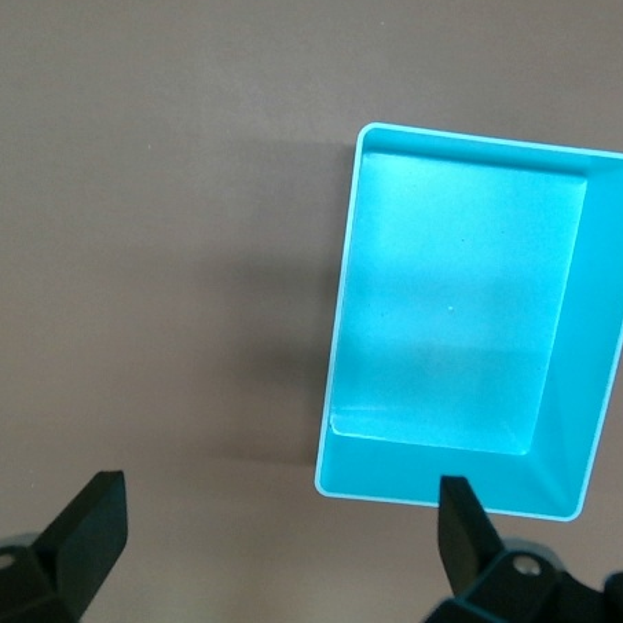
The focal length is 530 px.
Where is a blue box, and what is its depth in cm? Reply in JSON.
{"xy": [494, 250], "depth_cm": 52.0}
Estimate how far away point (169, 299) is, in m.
0.535
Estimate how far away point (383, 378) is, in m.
0.548
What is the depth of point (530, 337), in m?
0.536
